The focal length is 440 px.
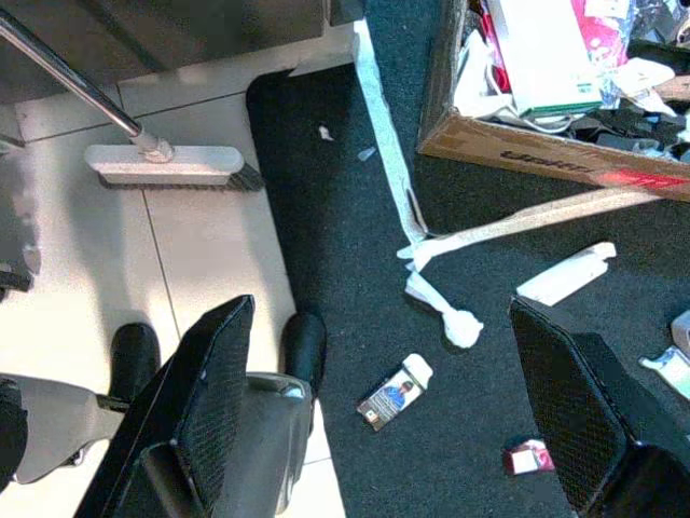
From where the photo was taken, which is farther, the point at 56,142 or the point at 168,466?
the point at 56,142

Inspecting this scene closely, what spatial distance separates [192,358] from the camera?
0.081 meters

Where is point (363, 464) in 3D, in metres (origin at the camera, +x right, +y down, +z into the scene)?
(0.029, 0.328, 0.675)

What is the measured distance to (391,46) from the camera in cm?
65.4

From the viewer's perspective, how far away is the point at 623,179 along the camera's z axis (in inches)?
23.72

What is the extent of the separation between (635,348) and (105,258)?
840mm

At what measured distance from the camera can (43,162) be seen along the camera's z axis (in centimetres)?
65.6

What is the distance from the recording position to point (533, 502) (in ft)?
2.250

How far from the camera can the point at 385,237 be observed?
66.4cm

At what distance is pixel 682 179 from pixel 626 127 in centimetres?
9.8

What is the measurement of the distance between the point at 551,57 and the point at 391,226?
0.978 ft

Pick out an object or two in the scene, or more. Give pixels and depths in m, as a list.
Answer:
- paper strip (389,162): 0.659 m
- black mat (323,217): 0.662 m

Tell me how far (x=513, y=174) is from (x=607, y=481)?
64.6 centimetres

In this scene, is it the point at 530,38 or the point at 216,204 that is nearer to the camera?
the point at 530,38

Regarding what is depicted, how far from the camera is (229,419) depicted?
90 mm

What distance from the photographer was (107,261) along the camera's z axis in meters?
0.663

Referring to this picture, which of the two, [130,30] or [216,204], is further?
[216,204]

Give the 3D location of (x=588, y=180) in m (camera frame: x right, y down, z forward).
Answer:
(0.358, -0.107, 0.638)
